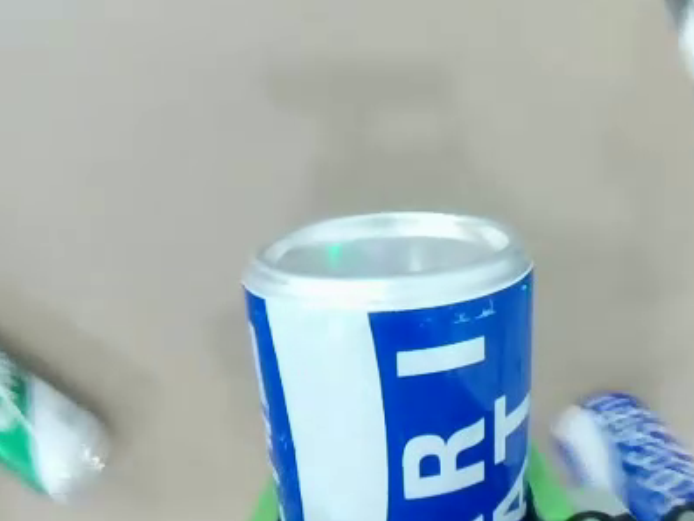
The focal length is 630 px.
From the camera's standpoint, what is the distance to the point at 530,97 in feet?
0.893

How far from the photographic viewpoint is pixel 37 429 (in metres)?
0.270

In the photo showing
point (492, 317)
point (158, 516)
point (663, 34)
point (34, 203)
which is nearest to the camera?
point (492, 317)

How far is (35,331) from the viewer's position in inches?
12.16

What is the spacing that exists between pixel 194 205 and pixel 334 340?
0.215 metres

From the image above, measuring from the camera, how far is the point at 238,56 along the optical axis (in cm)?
27.6

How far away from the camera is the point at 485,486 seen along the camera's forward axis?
9.7 centimetres

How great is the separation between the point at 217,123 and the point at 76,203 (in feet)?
0.271

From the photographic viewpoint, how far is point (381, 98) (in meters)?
0.276

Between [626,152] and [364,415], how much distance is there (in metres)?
0.235

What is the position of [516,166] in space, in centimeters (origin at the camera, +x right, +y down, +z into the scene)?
(7.7, -4.3, 28.0)

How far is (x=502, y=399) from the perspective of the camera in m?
0.096

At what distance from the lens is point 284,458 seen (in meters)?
0.102

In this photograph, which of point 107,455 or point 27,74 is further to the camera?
point 107,455

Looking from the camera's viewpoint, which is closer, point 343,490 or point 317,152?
point 343,490

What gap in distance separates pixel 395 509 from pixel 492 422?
0.021 meters

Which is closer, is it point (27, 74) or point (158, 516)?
point (27, 74)

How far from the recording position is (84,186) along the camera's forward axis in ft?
0.958

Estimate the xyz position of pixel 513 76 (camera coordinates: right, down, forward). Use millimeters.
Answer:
(74, -83, 271)

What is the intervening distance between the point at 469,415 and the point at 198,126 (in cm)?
22.6

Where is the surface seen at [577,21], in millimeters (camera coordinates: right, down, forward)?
(103, -110, 263)

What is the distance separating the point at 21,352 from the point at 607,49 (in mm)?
333

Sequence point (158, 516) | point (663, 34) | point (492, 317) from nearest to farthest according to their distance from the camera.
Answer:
point (492, 317), point (663, 34), point (158, 516)
